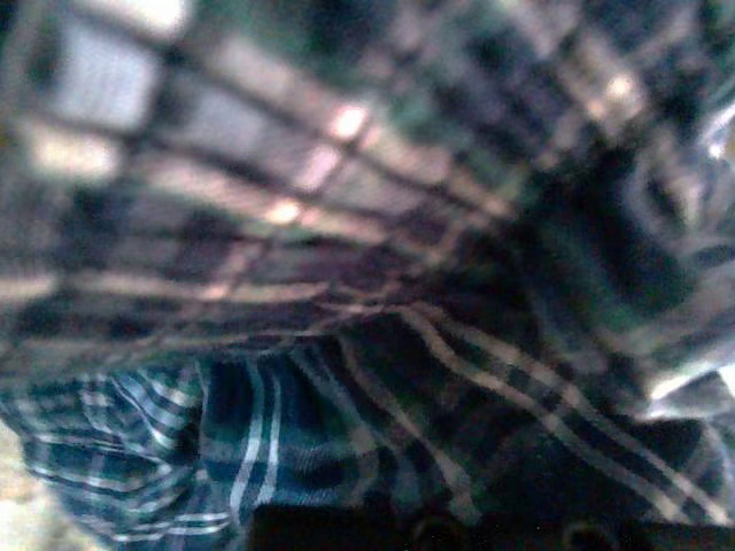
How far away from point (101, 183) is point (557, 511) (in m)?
0.098

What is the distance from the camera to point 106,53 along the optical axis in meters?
0.075

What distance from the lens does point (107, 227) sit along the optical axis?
9.4cm

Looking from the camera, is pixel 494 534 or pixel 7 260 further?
pixel 7 260

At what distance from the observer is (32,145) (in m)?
0.079

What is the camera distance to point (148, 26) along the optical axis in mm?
75

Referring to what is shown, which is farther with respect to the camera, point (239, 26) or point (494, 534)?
point (239, 26)

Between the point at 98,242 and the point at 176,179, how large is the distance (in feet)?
0.071

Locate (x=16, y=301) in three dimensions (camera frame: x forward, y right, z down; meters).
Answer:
(0.096, -0.073, 0.007)

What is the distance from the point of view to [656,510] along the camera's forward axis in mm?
75

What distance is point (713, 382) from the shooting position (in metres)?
0.077

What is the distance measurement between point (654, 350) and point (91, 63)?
0.105 meters

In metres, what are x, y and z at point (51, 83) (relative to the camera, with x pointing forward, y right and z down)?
(0.074, -0.051, -0.030)

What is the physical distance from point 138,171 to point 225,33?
0.031 metres

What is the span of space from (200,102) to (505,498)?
0.286 feet

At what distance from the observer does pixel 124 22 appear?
7.3cm

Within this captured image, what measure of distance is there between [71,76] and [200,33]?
2.1 cm

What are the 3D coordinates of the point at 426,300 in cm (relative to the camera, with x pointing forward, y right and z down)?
(9.5, 1.1, 0.6)

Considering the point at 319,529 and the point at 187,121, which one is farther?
the point at 187,121

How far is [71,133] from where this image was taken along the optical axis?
3.15 inches

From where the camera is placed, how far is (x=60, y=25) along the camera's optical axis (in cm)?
7.0
